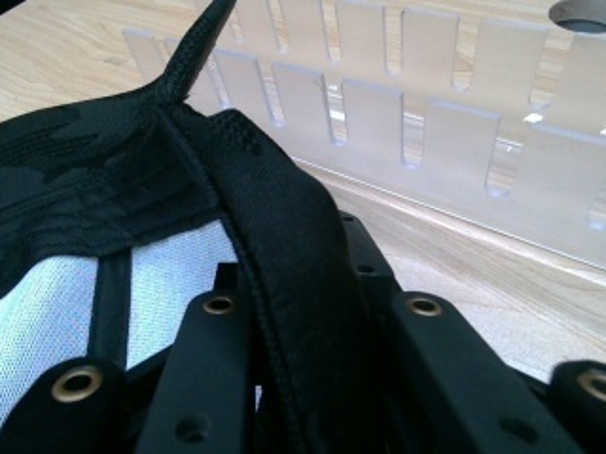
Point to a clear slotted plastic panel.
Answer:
(453, 142)

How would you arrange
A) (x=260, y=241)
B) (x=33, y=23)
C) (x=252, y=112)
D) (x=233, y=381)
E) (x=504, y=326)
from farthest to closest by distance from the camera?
(x=33, y=23)
(x=252, y=112)
(x=504, y=326)
(x=260, y=241)
(x=233, y=381)

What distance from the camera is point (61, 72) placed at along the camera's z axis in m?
0.348

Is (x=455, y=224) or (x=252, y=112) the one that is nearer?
(x=455, y=224)

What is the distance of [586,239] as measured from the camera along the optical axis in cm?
18.4

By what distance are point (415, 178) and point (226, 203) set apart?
14.1 cm

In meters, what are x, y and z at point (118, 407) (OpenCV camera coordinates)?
(-0.026, 0.026, 0.056)

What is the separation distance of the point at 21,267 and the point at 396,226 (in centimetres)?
17.5

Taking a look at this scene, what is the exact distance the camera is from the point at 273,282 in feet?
0.247

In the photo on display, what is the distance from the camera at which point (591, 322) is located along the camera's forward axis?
0.597 ft

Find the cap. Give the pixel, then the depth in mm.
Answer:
(150, 190), 173 mm

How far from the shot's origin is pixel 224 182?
9.4 cm

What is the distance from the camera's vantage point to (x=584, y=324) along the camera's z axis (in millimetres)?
182

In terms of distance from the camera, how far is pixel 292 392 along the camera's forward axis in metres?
0.064

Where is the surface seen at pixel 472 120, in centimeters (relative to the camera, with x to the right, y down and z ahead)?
(6.6, -4.2, 16.7)

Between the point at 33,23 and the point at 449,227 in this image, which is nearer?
the point at 449,227

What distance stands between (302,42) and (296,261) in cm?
22.6

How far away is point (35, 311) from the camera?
0.461 feet

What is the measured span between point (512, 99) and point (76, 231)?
22.1 cm
